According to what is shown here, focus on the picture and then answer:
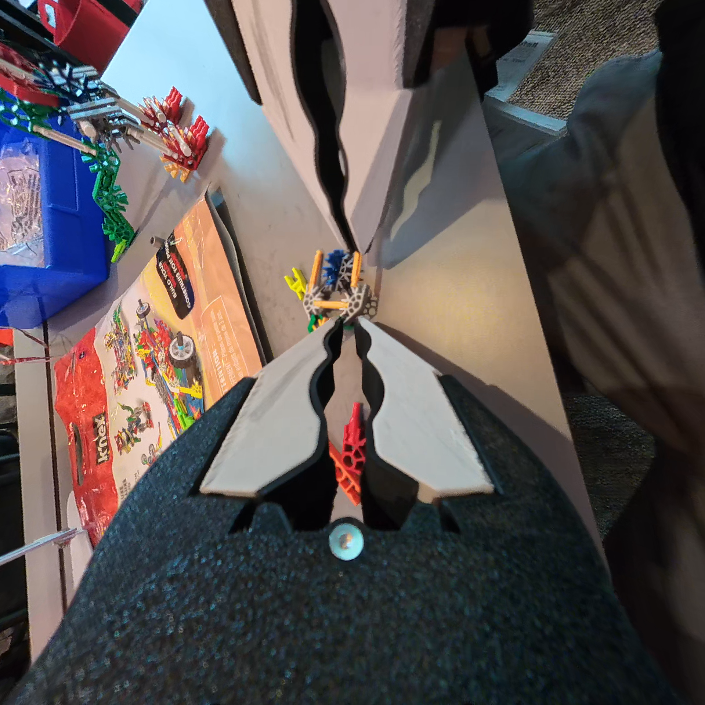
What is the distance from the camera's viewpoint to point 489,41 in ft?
0.562

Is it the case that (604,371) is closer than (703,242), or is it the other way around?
(703,242)

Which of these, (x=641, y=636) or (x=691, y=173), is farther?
(x=641, y=636)

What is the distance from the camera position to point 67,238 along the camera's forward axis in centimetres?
28.6

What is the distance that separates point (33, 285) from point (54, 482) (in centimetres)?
28.4

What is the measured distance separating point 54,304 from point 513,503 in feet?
1.685

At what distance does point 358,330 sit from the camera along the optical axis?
126 millimetres

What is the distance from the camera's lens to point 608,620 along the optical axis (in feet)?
0.149

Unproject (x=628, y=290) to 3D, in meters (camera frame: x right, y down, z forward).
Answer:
(0.169, -0.038, 0.181)

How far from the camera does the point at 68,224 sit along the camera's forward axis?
0.288 metres

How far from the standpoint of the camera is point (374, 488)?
0.247ft

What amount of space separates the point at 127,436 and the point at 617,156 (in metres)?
0.452

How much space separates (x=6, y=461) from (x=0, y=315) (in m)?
1.168

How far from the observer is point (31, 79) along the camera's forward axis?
0.180 meters

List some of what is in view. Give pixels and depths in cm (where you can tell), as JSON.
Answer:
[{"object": "orange connector", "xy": [345, 477], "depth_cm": 16.3}, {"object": "red connector", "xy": [353, 442], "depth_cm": 15.8}, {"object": "clear plastic packet", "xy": [19, 190]}, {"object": "printed toy-set bag", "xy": [152, 343], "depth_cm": 26.6}, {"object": "small rod-and-connector assembly", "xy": [336, 293], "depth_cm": 16.9}, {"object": "yellow-green clip", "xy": [295, 282], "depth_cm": 18.7}]

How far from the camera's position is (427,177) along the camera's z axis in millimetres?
146

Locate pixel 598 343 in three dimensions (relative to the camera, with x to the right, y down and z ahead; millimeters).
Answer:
(160, -6, 193)

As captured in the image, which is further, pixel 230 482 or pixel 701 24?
pixel 701 24
